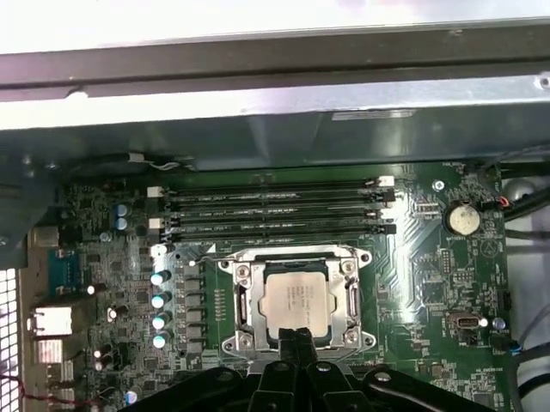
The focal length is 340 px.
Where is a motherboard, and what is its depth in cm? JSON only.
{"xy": [190, 265], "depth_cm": 22.5}
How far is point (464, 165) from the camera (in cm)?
22.9
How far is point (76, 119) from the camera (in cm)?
8.4
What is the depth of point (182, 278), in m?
0.230
